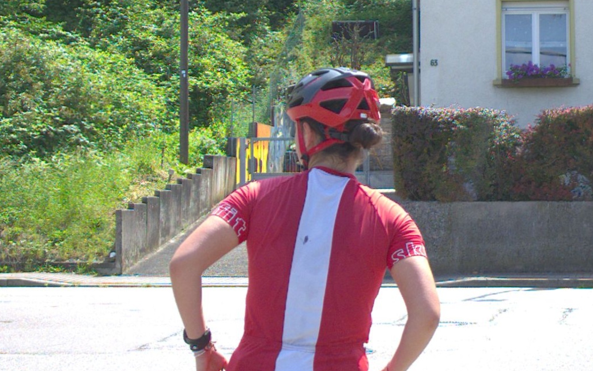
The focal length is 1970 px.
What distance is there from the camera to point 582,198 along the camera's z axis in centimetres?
2953

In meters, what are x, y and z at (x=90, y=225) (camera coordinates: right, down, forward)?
(-3.27, 0.63, 31.55)

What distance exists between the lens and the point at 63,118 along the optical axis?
116 ft

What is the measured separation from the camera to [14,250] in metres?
31.1

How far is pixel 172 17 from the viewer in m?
49.2

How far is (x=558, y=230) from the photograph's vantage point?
29515 mm

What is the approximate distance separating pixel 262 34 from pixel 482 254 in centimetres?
2455

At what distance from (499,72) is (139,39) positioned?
1438cm

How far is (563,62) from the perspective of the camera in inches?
1517

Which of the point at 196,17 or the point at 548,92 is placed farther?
the point at 196,17

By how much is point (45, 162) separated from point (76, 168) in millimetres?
544

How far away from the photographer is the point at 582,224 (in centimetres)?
2945

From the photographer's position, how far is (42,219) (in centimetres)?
3185

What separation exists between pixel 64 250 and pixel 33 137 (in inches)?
165

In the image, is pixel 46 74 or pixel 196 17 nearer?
pixel 46 74

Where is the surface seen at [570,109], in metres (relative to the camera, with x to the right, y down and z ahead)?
(4.10, -1.12, 29.39)

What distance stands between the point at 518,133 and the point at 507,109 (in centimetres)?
40

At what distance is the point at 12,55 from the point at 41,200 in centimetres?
448

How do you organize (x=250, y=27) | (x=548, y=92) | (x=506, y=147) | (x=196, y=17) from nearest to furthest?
(x=506, y=147), (x=548, y=92), (x=196, y=17), (x=250, y=27)

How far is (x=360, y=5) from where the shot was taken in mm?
60409

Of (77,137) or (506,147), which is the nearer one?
(506,147)

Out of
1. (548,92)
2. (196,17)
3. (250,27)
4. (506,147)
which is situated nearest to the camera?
(506,147)

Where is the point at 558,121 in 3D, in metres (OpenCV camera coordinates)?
(3.91, -0.95, 29.40)
